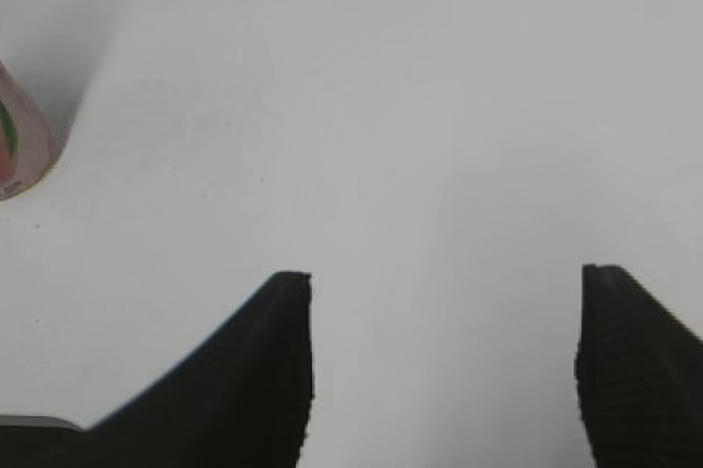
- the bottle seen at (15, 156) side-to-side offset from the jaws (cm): 22.7 left
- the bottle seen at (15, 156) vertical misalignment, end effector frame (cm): 8.3 down
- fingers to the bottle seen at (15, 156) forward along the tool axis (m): 0.268
